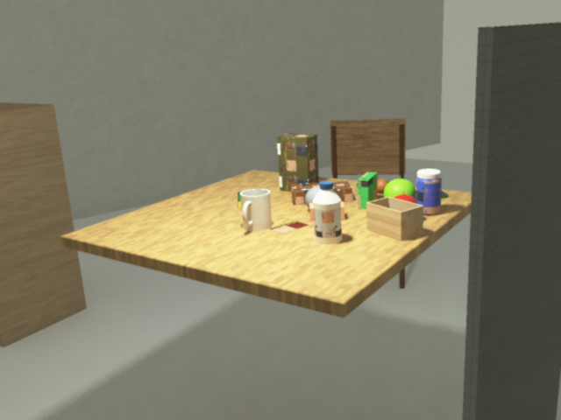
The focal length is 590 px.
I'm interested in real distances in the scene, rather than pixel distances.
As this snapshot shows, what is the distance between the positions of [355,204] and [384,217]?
276 millimetres

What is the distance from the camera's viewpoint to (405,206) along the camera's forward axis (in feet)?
4.51

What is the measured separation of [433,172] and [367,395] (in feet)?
3.66

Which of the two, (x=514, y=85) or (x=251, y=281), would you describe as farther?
(x=251, y=281)

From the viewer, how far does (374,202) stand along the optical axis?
1392 mm

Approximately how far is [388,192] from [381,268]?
0.40m

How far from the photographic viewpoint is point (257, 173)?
6.697 feet

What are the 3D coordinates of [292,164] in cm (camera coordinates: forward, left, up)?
(175.0, -3.5, 13.4)

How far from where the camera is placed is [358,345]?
8.521 ft

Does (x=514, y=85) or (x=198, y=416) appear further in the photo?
(x=198, y=416)

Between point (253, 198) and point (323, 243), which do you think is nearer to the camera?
point (323, 243)

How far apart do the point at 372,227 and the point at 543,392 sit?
0.60 m

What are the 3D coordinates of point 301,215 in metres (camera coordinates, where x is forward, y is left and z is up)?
(1.539, -0.054, -0.015)

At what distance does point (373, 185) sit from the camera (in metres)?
1.60

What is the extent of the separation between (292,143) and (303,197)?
18.9cm

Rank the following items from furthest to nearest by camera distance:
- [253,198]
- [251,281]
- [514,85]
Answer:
[253,198] > [251,281] > [514,85]

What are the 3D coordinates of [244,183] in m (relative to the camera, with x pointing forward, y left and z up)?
(1.915, 0.116, 0.087)

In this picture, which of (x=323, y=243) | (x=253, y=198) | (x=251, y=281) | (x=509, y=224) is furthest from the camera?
(x=253, y=198)

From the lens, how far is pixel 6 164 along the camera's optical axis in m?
2.65

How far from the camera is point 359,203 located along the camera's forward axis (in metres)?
1.57

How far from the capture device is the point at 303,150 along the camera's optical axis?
1.72 m

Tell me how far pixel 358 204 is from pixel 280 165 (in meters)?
0.31

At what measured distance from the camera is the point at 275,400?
2.24 metres
